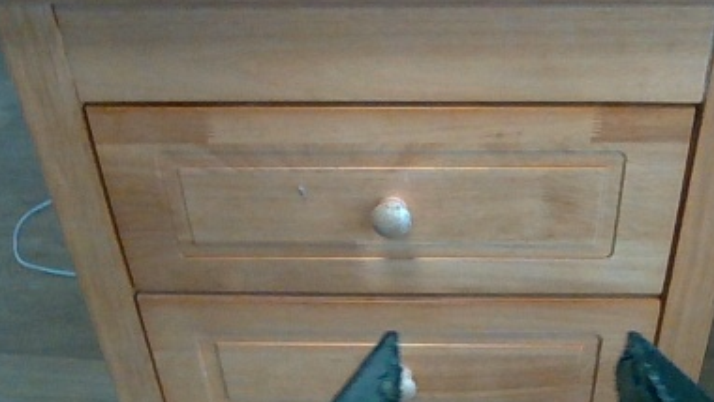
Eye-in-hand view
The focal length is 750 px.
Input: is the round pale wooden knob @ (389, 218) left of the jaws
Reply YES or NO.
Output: YES.
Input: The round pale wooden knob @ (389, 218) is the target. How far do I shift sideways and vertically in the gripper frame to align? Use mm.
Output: 37 millimetres left and 182 millimetres down.
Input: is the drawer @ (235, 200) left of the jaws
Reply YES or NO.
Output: YES.
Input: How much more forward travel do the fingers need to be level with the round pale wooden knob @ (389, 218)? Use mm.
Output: 314 millimetres.
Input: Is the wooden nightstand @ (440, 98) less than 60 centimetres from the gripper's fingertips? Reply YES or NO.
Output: YES.
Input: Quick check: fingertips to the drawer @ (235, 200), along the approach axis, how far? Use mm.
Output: 333 millimetres.
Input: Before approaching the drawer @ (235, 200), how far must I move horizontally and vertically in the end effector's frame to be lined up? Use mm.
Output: 137 millimetres left and 181 millimetres down.
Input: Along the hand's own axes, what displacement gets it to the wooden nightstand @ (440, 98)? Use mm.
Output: 6 millimetres left, 108 millimetres down and 328 millimetres forward.
